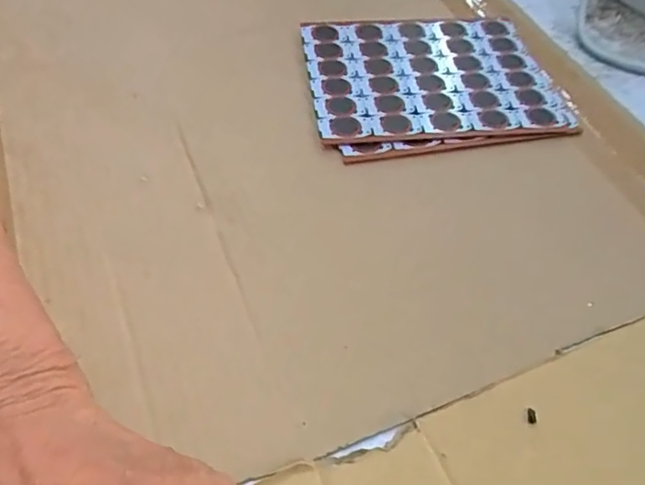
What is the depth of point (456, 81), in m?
0.349
